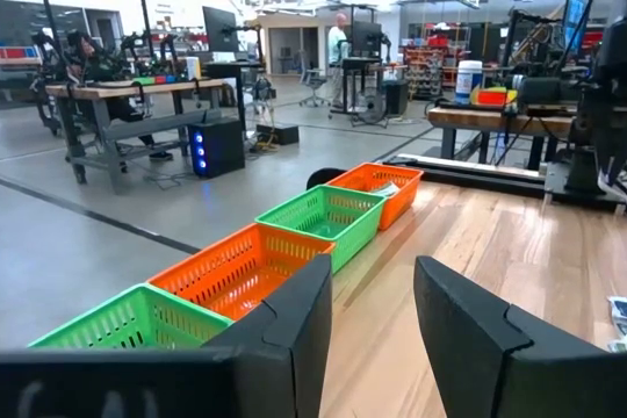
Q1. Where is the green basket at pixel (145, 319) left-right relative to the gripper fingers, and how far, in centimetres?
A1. 18 centimetres to the left.

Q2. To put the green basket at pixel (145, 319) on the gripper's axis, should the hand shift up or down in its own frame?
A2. Down.

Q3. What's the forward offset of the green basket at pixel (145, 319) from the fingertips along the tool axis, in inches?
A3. 7 inches.

